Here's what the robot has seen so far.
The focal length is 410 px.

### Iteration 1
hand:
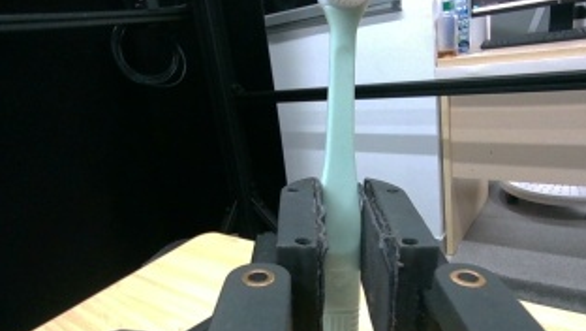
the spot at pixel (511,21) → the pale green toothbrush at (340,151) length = 203 centimetres

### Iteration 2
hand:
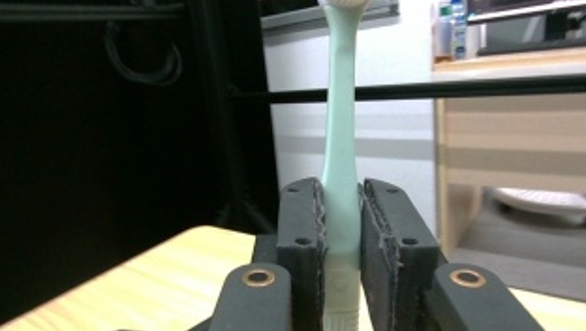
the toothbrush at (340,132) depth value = 10 centimetres

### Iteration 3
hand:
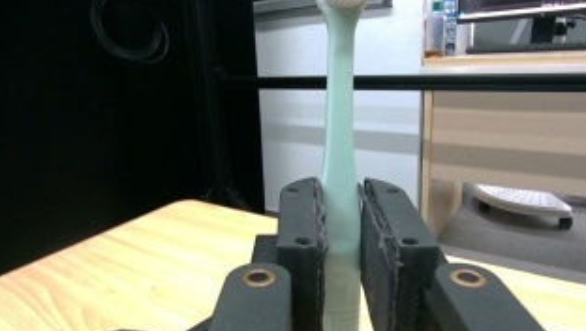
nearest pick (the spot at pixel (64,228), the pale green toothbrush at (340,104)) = the pale green toothbrush at (340,104)
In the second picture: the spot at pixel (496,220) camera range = 188 centimetres

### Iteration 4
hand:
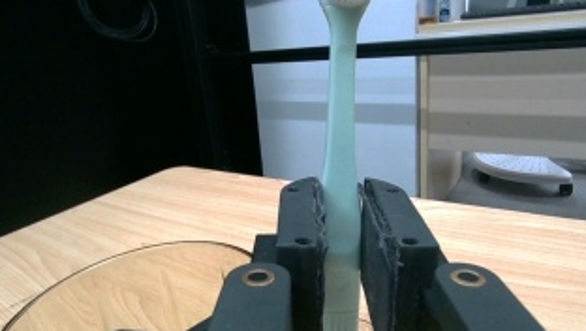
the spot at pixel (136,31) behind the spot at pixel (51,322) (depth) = 133 centimetres
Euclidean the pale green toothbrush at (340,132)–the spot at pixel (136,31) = 154 centimetres
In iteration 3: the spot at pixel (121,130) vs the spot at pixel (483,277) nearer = the spot at pixel (483,277)
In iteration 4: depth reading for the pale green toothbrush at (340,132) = 10 centimetres
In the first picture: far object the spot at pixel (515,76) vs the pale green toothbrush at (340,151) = the spot at pixel (515,76)
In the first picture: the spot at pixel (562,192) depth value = 178 centimetres
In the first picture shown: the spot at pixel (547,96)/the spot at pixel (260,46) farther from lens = the spot at pixel (260,46)
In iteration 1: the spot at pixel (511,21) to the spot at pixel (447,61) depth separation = 41 centimetres
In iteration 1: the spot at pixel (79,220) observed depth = 133 centimetres
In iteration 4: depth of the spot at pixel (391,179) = 161 centimetres
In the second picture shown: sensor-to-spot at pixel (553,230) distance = 173 centimetres
